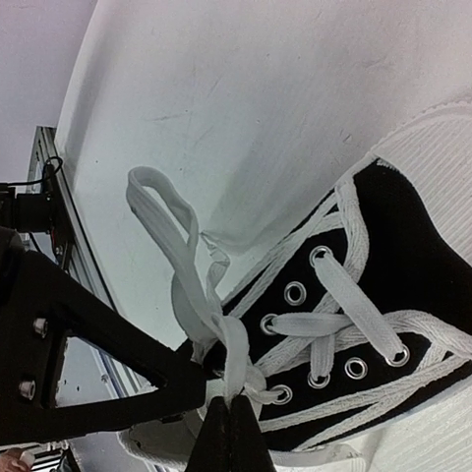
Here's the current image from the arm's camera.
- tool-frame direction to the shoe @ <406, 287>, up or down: Up.
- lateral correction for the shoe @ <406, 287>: Right.
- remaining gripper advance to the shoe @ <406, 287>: 1.9 centimetres.
